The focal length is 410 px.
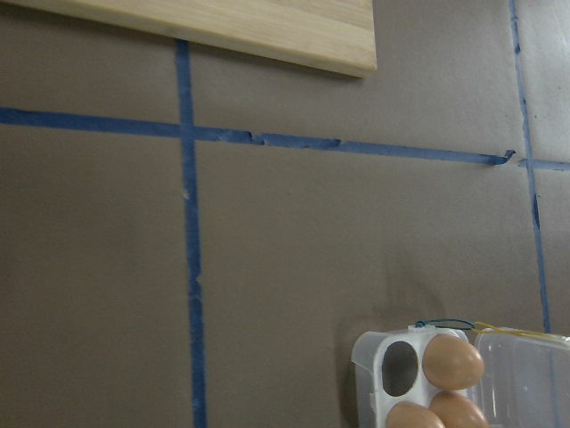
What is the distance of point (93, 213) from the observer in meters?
0.266

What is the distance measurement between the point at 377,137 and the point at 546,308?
0.293 meters

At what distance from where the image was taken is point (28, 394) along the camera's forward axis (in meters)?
0.241

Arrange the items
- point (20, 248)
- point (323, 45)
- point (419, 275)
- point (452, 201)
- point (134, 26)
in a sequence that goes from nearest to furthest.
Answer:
point (20, 248) < point (134, 26) < point (323, 45) < point (419, 275) < point (452, 201)

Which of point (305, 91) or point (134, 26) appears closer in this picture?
point (134, 26)

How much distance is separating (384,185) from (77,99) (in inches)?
10.07

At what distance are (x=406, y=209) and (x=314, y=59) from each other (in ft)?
0.522

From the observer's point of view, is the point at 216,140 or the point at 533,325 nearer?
the point at 216,140

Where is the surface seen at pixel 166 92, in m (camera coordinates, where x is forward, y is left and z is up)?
(0.294, 0.085, 0.088)

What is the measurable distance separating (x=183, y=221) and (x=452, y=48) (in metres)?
0.346

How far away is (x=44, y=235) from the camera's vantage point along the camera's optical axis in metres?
0.252

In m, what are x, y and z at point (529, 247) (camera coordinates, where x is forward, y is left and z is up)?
(0.469, -0.277, -0.035)

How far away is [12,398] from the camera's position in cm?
23.7

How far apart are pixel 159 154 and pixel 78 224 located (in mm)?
70

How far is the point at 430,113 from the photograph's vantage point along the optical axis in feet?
1.369

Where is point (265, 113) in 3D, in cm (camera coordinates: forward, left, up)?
(32.9, 1.6, 8.2)

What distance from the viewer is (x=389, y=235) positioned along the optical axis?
37.6cm

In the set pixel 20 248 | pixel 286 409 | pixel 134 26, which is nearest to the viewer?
pixel 20 248

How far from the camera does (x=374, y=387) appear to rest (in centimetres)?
32.0

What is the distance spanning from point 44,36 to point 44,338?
0.188 m

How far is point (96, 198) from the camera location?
267 mm

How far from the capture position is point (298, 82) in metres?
0.347
